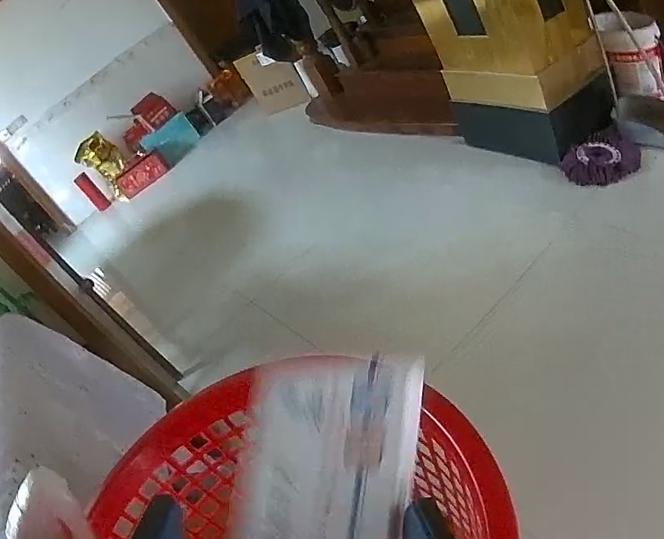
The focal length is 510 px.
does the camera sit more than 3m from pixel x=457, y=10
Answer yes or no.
no
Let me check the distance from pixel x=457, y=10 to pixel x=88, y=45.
3.52m
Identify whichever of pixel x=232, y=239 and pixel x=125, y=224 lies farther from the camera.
pixel x=125, y=224
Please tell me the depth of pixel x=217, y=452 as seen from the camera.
0.24m
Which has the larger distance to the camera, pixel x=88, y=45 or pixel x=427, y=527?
pixel x=88, y=45
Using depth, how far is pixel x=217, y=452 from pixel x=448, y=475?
0.12m
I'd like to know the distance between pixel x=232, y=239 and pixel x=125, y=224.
1.50m
